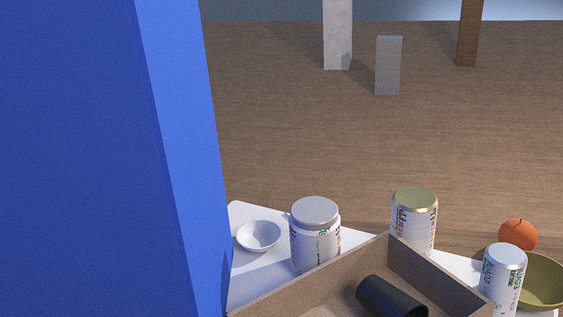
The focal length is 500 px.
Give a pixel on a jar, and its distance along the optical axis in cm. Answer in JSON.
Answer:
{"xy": [313, 233], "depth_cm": 77.5}

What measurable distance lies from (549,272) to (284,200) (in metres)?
1.705

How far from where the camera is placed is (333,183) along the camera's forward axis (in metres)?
2.548

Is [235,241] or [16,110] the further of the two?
[235,241]

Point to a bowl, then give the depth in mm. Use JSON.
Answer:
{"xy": [259, 235], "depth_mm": 938}

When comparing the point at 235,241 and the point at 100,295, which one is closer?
the point at 100,295

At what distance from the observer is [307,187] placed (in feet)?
8.292

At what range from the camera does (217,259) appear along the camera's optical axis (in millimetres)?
735

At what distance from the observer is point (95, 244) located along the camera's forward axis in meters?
0.535

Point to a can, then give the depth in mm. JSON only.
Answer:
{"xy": [415, 217], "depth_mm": 809}

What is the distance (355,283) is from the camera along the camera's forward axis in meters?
0.817

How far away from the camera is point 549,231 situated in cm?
213.2

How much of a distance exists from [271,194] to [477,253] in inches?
65.83

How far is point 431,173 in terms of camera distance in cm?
256.7

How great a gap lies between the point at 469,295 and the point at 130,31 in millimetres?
561

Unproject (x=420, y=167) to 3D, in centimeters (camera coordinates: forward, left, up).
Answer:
(262.5, -72.1, -4.7)

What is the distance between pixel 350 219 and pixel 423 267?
1.528 meters

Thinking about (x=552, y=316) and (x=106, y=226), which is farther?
(x=552, y=316)

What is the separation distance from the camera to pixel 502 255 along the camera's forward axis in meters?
0.666

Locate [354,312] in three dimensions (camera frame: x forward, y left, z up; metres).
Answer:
(0.766, -0.110, -0.234)
